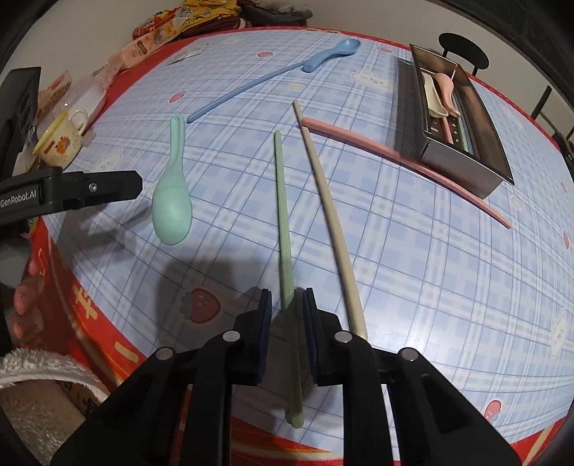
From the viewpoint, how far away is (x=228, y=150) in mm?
183

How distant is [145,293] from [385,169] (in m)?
0.213

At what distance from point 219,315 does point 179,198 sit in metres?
0.089

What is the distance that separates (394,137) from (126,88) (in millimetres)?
563

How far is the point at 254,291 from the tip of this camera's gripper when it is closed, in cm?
2.1

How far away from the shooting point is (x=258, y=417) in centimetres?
10.3

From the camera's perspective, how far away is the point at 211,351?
6.7cm

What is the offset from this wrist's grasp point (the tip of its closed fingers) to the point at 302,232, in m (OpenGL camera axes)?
(0.010, 0.040, -0.018)

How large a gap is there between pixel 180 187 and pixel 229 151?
5.6 cm

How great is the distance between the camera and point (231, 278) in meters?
0.140

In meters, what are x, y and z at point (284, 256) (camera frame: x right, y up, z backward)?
(-0.001, -0.012, -0.141)

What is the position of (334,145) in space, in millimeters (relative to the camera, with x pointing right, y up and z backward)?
(41, 79, -174)

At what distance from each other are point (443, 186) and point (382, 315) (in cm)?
12.3

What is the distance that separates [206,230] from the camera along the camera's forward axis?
154 millimetres

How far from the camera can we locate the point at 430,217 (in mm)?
142

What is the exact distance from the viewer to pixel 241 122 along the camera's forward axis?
19.7 centimetres

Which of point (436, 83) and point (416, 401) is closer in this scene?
point (416, 401)

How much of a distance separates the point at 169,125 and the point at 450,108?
1.114 ft

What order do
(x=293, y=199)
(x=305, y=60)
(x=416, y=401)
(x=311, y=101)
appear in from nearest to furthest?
1. (x=416, y=401)
2. (x=293, y=199)
3. (x=311, y=101)
4. (x=305, y=60)

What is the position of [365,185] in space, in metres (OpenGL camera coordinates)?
(0.060, 0.040, -0.156)

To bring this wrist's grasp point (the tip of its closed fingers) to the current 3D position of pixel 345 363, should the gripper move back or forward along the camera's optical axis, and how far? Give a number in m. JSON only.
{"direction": "back", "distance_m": 0.062}

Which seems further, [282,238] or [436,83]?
[436,83]

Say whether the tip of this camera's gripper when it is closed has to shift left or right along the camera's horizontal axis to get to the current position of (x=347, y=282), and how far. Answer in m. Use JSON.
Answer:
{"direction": "right", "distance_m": 0.036}

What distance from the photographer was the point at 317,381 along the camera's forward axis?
0.066 meters

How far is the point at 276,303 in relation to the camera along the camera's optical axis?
131 millimetres

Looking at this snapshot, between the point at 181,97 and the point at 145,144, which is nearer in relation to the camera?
the point at 145,144

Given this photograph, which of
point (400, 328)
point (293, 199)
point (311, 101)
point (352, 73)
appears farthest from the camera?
point (352, 73)
